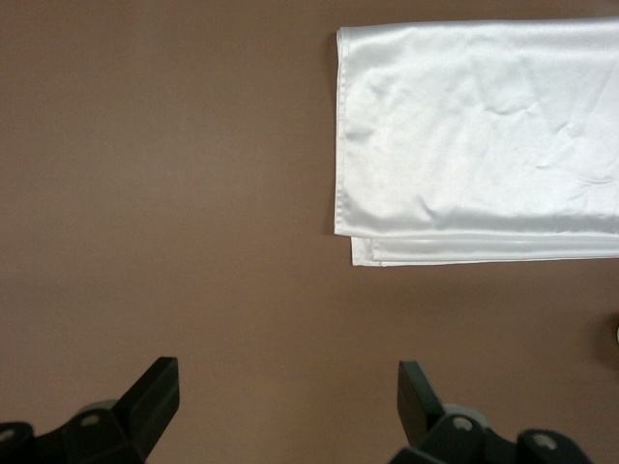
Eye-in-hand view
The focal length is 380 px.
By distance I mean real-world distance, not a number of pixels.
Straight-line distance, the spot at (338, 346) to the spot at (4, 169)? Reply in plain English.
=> That's roughly 23.5 inches.
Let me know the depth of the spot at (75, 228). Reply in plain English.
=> The camera is 23.2 inches from the spot at (75, 228).
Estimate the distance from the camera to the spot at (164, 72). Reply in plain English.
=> It's about 22.3 inches away.
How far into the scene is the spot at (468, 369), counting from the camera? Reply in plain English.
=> Depth: 24.0 inches.
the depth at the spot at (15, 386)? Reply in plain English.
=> That's 24.1 inches.
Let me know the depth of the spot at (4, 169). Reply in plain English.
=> Somewhere near 22.9 inches.
